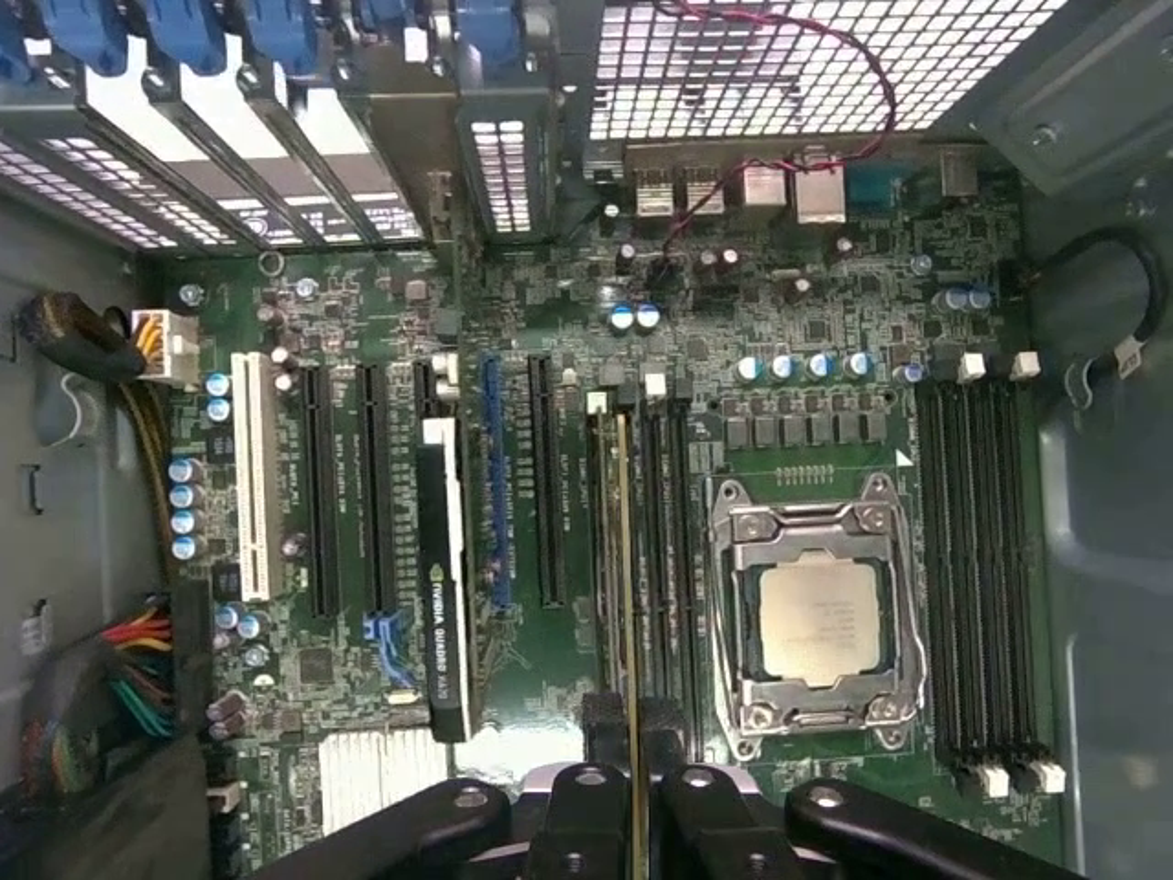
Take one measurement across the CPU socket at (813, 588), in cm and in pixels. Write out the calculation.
Actual span ≈ 8.3 cm
Opposite edges: (807, 503), (824, 730)
Apparent span = √((824 - 807)² + (730 - 503)²) = 228 px
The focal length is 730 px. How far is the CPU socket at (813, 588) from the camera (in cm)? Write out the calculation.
Depth = focal length × actual span / apparent span = 730 × 8.3 / 228 = 26.6 cm
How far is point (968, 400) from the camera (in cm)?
27.0
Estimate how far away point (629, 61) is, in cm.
18.6
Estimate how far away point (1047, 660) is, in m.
0.270
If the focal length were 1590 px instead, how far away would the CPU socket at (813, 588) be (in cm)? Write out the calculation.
Depth = focal length × actual span / apparent span = 1590 × 8.3 / 228 = 57.9 cm
